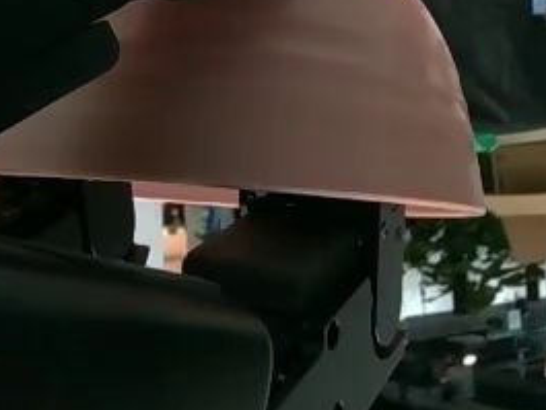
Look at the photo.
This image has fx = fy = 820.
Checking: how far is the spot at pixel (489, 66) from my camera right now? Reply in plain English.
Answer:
That's 0.97 m.
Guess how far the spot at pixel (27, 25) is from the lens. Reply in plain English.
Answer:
Maybe 0.08 m.
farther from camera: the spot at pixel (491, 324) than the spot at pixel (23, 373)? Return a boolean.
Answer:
True
